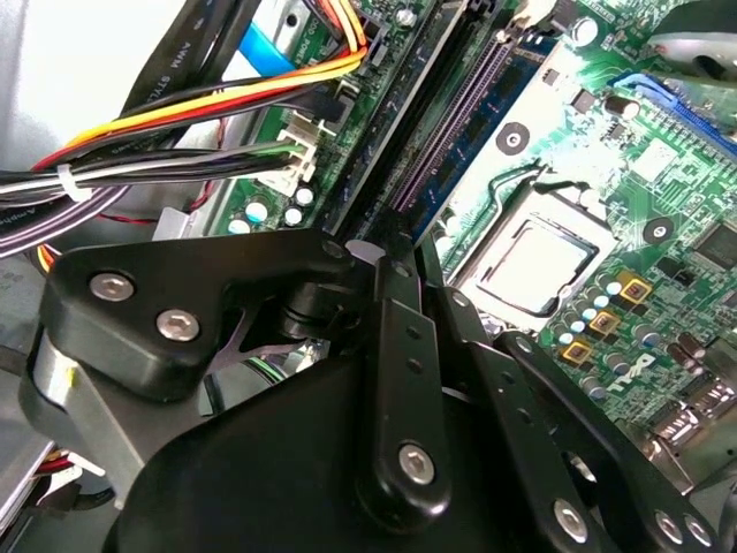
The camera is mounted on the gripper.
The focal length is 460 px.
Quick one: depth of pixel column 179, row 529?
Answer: 5.1 centimeters
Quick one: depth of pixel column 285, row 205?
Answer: 16.3 centimeters
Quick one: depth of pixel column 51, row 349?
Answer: 7.3 centimeters
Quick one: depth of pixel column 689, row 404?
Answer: 22.8 centimeters
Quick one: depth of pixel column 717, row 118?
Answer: 13.7 centimeters
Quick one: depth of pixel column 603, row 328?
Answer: 19.6 centimeters
